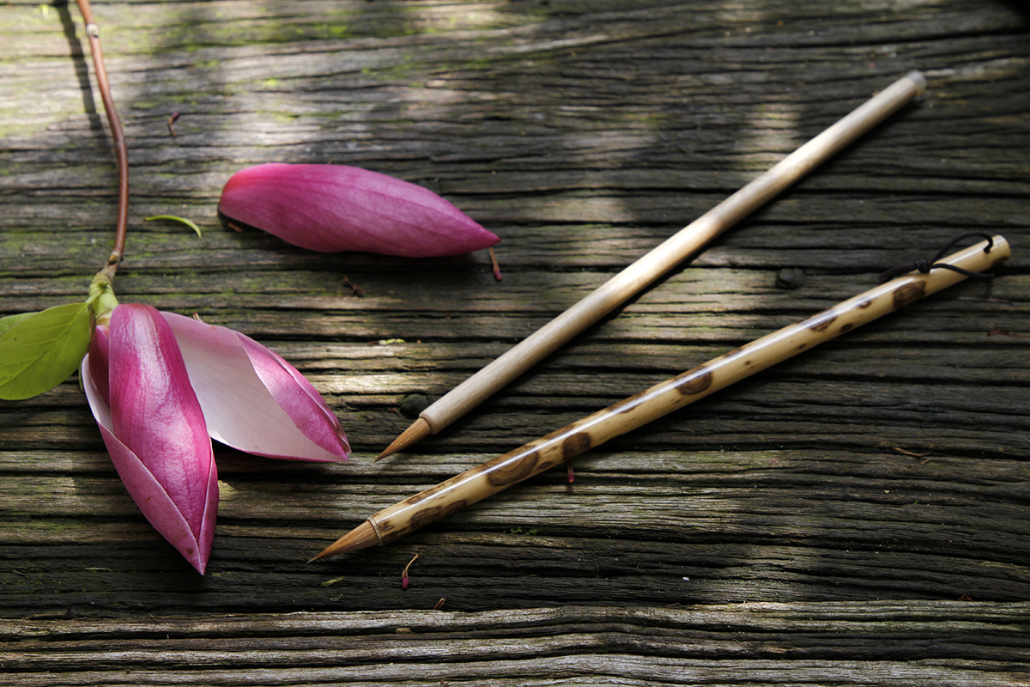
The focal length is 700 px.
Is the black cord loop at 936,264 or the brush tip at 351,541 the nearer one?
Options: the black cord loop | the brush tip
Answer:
the brush tip
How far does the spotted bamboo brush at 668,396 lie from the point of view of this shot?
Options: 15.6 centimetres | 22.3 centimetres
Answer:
22.3 centimetres
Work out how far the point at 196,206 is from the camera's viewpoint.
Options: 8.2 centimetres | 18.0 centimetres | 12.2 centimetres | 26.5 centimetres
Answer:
26.5 centimetres
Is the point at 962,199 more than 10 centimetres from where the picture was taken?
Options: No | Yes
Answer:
Yes
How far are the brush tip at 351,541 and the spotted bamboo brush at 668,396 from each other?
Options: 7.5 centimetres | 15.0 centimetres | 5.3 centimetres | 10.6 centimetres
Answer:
10.6 centimetres
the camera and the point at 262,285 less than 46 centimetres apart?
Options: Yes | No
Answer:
Yes
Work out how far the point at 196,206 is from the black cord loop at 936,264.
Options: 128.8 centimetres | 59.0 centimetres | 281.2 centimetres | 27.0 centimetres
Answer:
27.0 centimetres
